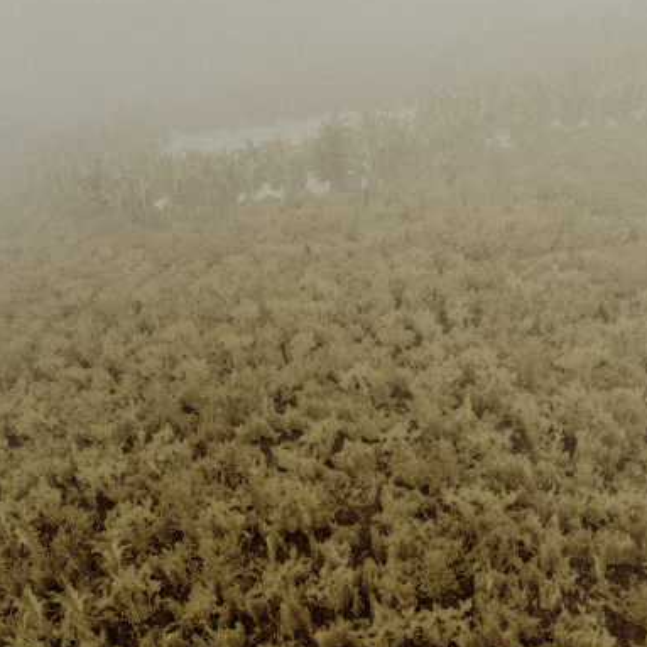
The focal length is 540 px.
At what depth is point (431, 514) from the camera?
610cm

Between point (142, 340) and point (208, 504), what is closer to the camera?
point (208, 504)

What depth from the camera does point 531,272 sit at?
9871mm

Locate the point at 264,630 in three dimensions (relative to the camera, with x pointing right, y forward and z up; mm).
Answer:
(-587, 5105, -2887)

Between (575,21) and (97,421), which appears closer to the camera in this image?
(97,421)

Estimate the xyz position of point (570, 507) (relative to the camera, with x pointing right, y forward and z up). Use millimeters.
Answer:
(2315, 5697, -1772)

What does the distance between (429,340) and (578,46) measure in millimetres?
21092

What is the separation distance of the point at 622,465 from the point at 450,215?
23.2ft

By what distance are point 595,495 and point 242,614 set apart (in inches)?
139

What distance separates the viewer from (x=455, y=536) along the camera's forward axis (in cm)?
569

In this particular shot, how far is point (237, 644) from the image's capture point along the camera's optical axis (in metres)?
4.90

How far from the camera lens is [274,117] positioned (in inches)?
1166

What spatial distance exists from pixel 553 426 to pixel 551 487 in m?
0.75

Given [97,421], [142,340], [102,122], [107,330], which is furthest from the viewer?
[102,122]

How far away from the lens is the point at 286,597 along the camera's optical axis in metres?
4.91

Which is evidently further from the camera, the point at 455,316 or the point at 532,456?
the point at 455,316

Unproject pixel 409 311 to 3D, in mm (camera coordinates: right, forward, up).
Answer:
(1344, 9252, 203)

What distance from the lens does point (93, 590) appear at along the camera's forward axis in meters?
5.37

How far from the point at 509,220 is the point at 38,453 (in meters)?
9.42

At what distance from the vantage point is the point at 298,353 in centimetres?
854

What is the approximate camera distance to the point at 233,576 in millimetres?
5230

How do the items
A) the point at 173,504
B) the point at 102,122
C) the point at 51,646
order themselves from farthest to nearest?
the point at 102,122
the point at 173,504
the point at 51,646
